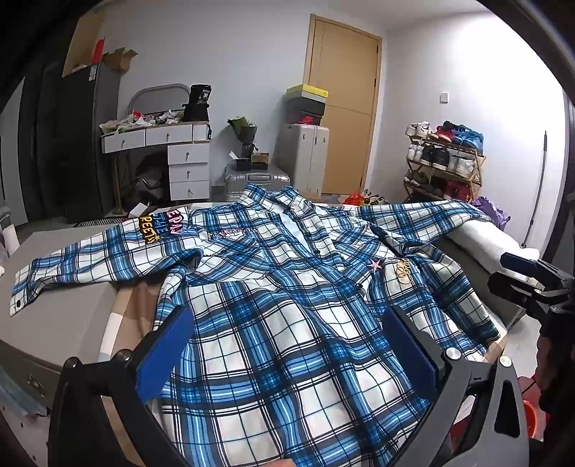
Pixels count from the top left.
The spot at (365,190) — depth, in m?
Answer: 2.275 metres
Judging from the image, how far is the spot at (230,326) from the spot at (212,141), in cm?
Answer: 198.4 centimetres
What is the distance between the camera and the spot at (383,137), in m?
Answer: 2.166 metres
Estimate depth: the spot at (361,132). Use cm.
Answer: 219.1 centimetres
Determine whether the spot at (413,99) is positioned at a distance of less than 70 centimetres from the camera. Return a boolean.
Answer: false
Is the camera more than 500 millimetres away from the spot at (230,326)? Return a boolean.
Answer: false
